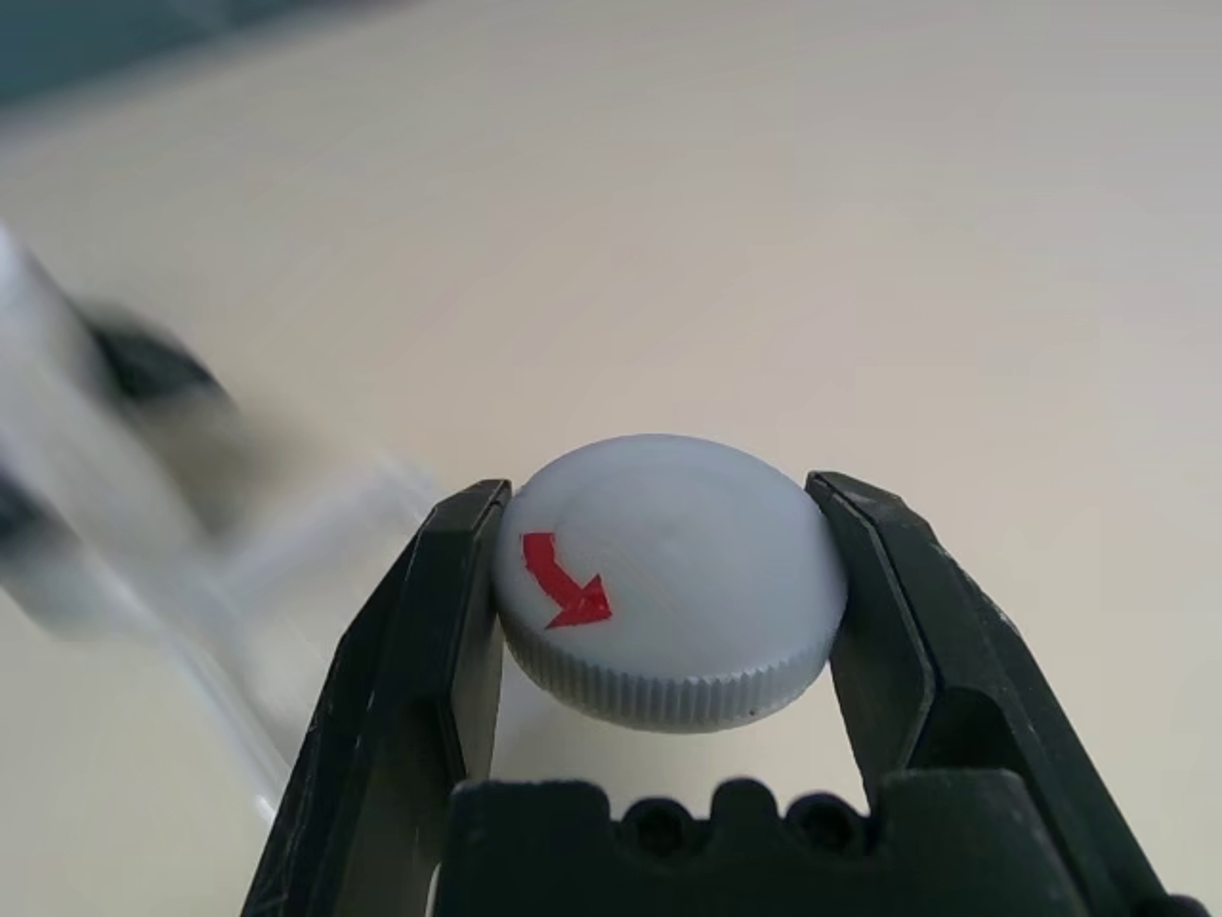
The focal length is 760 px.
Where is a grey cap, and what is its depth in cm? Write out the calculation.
Pixel: (669, 575)
Edge pixels: (497, 583), (844, 583)
Span in the image = 844 − 497 = 347 px
Physical span ≈ 4.9 cm
Depth = focal length × physical span ÷ span in the image = 760 × 4.9 ÷ 347 = 10.7 cm
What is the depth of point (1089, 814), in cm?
6.7
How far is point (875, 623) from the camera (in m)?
0.10
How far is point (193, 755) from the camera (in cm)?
26.2
